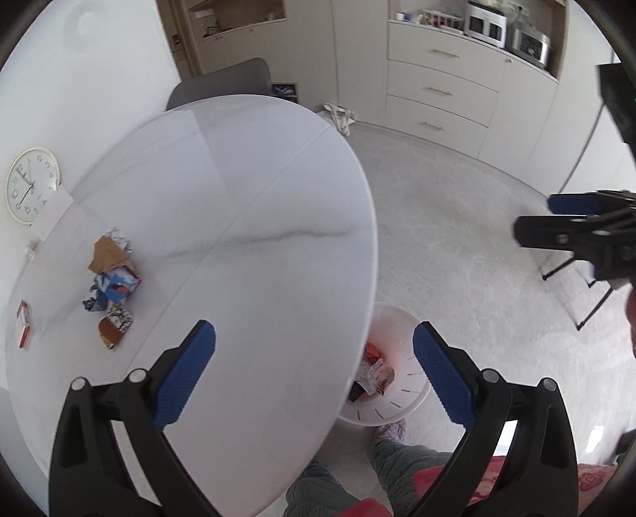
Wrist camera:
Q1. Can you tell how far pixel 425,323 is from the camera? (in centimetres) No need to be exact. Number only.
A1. 10

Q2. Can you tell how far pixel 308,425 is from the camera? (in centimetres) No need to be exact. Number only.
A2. 20

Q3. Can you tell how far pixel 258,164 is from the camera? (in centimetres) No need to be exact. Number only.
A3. 41

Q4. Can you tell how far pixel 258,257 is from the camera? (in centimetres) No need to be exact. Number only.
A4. 30

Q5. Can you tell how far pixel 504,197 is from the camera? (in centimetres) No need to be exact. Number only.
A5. 129

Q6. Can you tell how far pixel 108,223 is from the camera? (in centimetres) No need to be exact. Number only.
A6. 39

